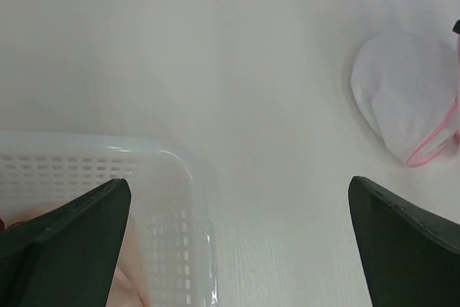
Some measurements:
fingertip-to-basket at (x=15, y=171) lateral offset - 161 millimeters to the left.
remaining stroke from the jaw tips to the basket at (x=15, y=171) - 76 millimeters.
